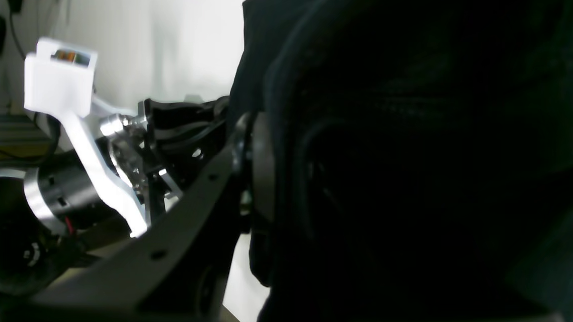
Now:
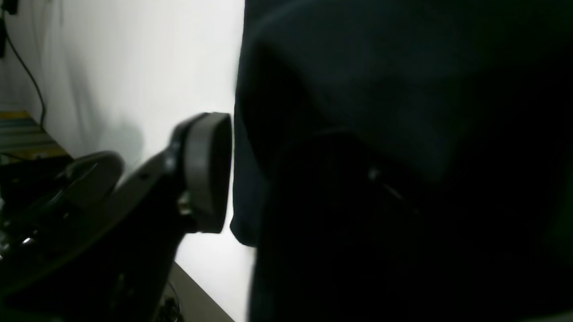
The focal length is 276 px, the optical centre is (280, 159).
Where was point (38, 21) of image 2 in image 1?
[44, 21]
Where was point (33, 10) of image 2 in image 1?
[39, 10]
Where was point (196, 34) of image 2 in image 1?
[196, 37]
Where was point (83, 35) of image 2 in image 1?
[88, 35]
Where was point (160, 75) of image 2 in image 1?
[161, 72]
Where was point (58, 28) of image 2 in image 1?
[64, 28]
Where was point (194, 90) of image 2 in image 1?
[191, 85]
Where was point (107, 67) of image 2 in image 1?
[110, 65]
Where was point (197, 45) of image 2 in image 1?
[197, 47]
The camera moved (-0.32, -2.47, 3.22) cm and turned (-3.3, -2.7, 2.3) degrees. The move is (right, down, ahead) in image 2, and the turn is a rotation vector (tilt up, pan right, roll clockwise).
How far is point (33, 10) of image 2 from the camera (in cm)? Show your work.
In image 1: (39, 10)
Lens distortion: small
Corrected for the turn = (39, 10) rotated by (3.3, 2.7, -2.3) degrees = (48, 5)
Parallax in x = 48 - 33 = 15 px
Pixels from centre = 48 - 280 = -232 px
Depth = (focal length * move right - pixels from centre * move ahead) / parallax = (276 * (-0.32) - (-232) * 3.22) / 15 = (-88.32 - (-747.04)) / 15 = 658.72 / 15 = 43.9 cm
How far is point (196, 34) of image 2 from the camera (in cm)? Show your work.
In image 1: (196, 37)
Lens distortion: small
Corrected for the turn = (196, 37) rotated by (3.3, 2.7, -2.3) degrees = (203, 23)
Parallax in y = 23 - 34 = -11 px
Pixels from centre = 23 - 159 = -136 px
Depth = (focal length * move down - pixels from centre * move ahead) / parallax = (276 * (-2.47) - (-136) * 3.22) / (-11) = (-681.72 - (-437.92)) / (-11) = -243.8 / (-11) = 22.2 cm
